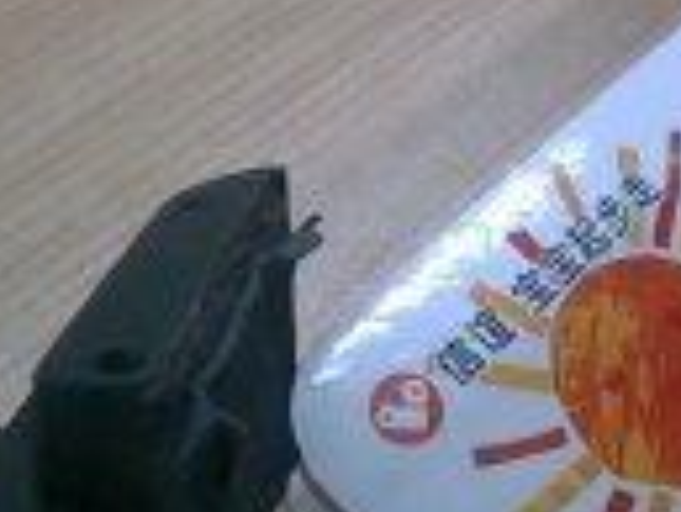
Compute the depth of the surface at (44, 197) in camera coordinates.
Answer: Estimated at 0.149 m.
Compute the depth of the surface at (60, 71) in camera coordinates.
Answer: Estimated at 0.155 m.
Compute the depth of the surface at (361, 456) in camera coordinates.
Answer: Estimated at 0.128 m.
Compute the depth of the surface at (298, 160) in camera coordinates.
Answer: Estimated at 0.152 m.
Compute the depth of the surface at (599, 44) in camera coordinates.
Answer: Estimated at 0.159 m.
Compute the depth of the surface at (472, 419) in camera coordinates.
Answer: Estimated at 0.129 m.
